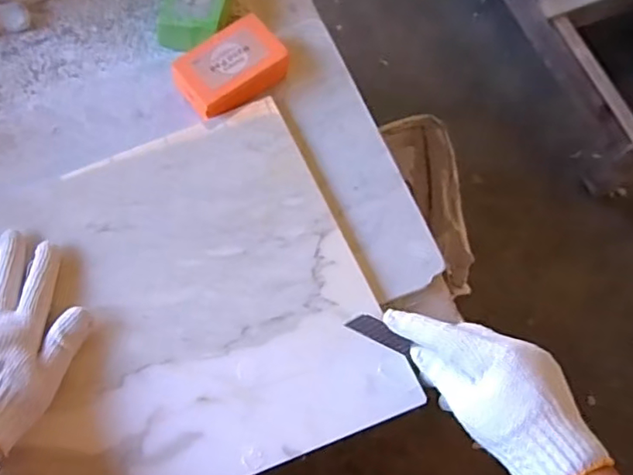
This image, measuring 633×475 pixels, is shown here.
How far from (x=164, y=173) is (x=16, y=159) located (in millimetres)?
143

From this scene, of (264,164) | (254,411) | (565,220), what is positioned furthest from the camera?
(565,220)

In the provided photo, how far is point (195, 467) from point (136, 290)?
0.514ft

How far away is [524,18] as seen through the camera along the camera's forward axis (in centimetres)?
162.3

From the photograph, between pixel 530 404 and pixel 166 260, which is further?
pixel 166 260

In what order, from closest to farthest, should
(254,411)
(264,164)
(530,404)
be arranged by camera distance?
(530,404)
(254,411)
(264,164)

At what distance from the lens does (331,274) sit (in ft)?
1.545

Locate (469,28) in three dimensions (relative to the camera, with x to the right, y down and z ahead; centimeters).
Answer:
(38.9, -55.6, 174.8)

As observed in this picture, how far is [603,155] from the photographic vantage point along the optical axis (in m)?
1.526

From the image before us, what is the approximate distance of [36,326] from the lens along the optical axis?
15.66 inches

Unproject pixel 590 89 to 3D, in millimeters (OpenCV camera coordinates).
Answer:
(606, -322, 1510)

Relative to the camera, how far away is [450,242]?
75.8 centimetres

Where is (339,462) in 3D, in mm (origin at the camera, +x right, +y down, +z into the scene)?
(46, 493, 1162)

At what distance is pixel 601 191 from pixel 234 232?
130.6 cm

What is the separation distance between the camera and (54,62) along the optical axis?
550 millimetres

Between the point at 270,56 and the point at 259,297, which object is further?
the point at 270,56

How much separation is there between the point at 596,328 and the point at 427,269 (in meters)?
1.152

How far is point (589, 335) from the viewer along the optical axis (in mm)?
1472

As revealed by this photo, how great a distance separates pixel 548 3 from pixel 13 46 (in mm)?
1385

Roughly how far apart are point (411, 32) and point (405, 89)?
0.197 metres

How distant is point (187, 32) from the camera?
1.761ft

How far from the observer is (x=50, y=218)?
462 mm

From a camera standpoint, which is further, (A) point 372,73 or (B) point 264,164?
(A) point 372,73
